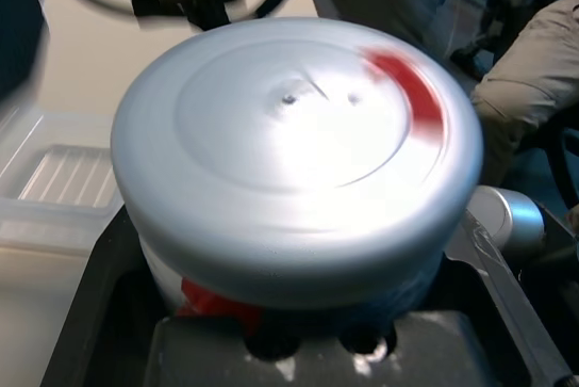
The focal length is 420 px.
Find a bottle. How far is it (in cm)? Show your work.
Position in the image: (297, 164)
Opposite edges: (113, 163), (480, 163)
Size in the image = 480 − 113 = 367 px
Real size ≈ 6.0 cm
Distance = focal length × real size ÷ size in the image = 420 × 6.0 ÷ 367 = 6.9 cm
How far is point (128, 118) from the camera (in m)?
0.07
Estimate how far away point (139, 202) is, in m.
0.06
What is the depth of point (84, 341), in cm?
6.8
